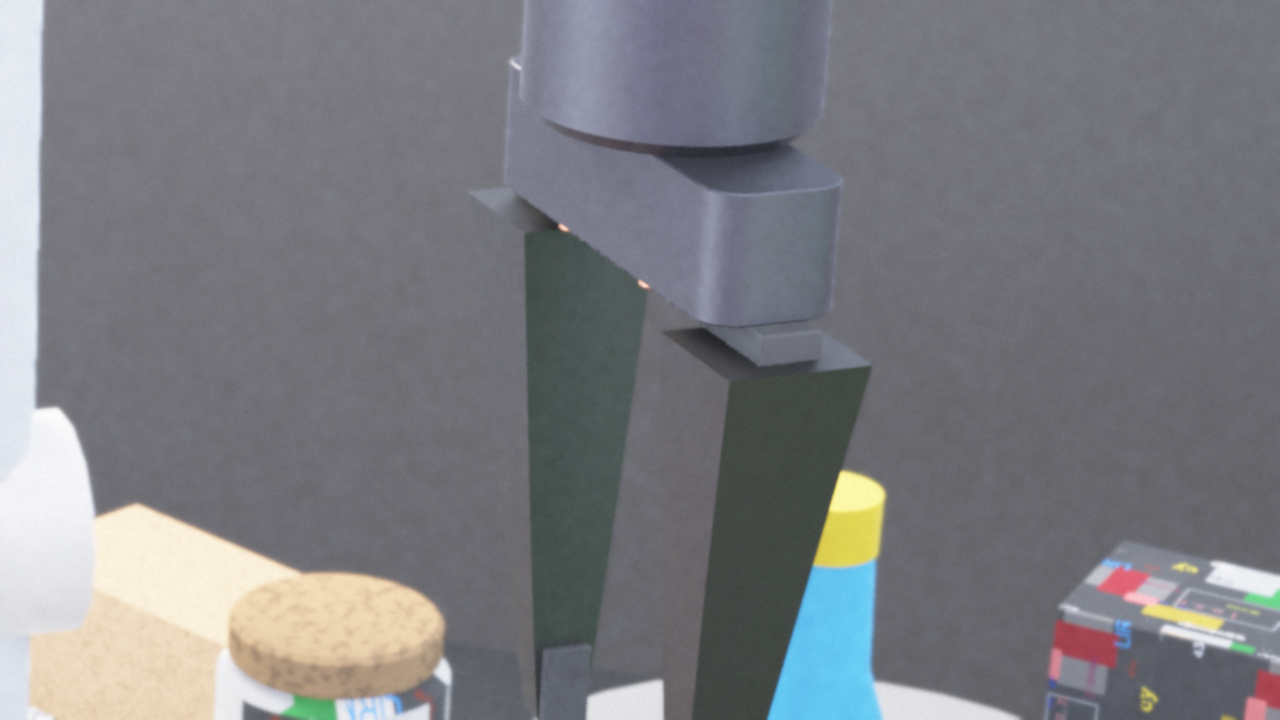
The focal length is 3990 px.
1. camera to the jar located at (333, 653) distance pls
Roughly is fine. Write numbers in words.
One hundred twenty-eight centimetres
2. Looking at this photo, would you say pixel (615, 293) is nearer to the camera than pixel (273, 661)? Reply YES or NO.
YES
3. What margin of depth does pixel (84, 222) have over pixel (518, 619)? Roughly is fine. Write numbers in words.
One hundred three centimetres
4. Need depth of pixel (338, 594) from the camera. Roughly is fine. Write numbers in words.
One hundred thirty-two centimetres
